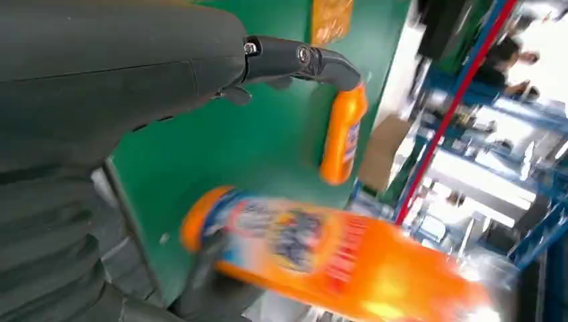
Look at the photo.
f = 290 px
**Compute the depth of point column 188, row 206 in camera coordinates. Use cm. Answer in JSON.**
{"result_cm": 36.9}

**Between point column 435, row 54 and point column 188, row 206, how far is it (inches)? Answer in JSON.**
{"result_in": 27.2}

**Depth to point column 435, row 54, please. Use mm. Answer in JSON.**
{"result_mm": 718}

